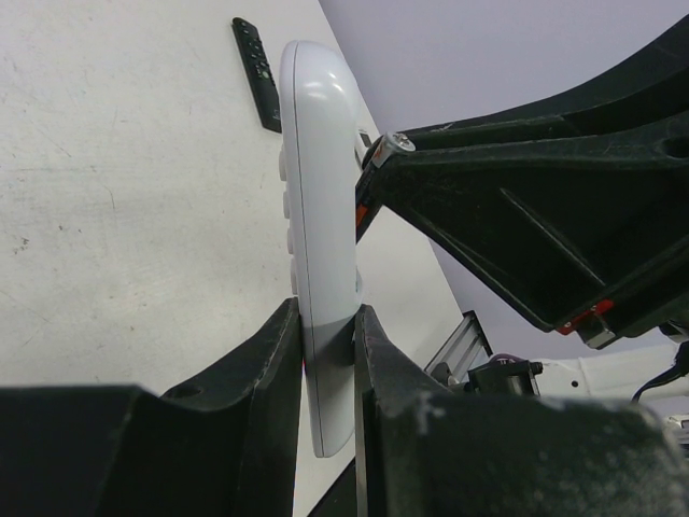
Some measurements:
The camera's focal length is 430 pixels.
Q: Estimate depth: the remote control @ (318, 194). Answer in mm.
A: 107 millimeters.
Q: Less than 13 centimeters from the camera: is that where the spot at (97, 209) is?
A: Nope.
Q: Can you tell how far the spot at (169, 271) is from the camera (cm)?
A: 32.5 centimeters.
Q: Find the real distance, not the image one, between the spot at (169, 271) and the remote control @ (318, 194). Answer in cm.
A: 25.4 centimeters.
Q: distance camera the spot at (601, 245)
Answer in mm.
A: 133 millimeters.
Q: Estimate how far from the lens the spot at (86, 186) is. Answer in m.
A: 0.296 meters.
